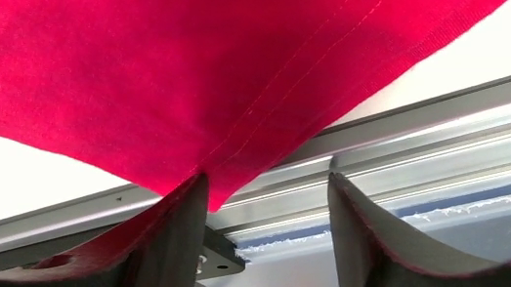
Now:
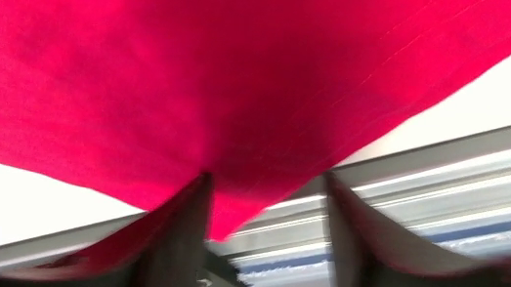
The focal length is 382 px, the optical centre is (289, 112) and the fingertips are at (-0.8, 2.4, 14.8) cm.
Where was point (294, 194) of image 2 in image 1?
[291, 158]
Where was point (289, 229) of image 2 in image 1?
[287, 198]
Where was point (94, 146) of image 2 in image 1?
[65, 104]
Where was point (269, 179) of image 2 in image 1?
[263, 139]
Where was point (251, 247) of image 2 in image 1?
[248, 219]
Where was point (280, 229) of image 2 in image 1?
[278, 198]
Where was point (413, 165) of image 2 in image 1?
[419, 122]
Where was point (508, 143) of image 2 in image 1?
out of view
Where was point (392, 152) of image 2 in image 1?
[397, 107]
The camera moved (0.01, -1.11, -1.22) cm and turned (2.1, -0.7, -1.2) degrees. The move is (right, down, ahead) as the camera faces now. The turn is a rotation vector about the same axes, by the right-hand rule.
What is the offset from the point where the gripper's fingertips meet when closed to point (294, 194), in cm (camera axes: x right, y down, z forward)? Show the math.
Same point in image 1: (291, 158)
Lens distortion: small
With the camera's turn undone = (291, 158) rotated by (-2.1, 0.7, 1.2) degrees = (295, 172)
Shift in y = 172 - 194 = -22 px
Pixels from centre = 172 - 112 = 60 px
Depth = (focal length * move down - pixels from centre * move ahead) / shift = (382 * (-1.11) - 60 * (-1.22)) / (-22) = (-424.02 - (-73.2)) / (-22) = -350.82 / (-22) = 15.9 cm
Right of the camera = (x - centre x) * depth / focal length = (294 - 289) * 15.9 / 382 = 0.2 cm
Down from the camera = (y - centre y) * depth / focal length = (194 - 112) * 15.9 / 382 = 3.4 cm
From the fingertips = (right, down, depth) - fingertips = (0.2, 3.4, 15.9) - (-0.8, 2.4, 14.8) = (1.0, 1.0, 1.1) cm
Between the fingers? maybe
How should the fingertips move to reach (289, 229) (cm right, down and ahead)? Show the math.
Same point in image 1: (287, 198)
Lens distortion: small
With the camera's turn undone = (287, 198) rotated by (-2.1, 0.7, 1.2) degrees = (290, 213)
Shift in y = 213 - 229 = -16 px
Pixels from centre = 213 - 112 = 101 px
Depth = (focal length * move down - pixels from centre * move ahead) / shift = (382 * (-1.11) - 101 * (-1.22)) / (-16) = (-424.02 - (-123.22)) / (-16) = -300.8 / (-16) = 18.8 cm
Right of the camera = (x - centre x) * depth / focal length = (289 - 289) * 18.8 / 382 = 0.0 cm
Down from the camera = (y - centre y) * depth / focal length = (229 - 112) * 18.8 / 382 = 5.8 cm
From the fingertips = (right, down, depth) - fingertips = (0.0, 5.8, 18.8) - (-0.8, 2.4, 14.8) = (0.8, 3.4, 4.0) cm
Between the fingers? no
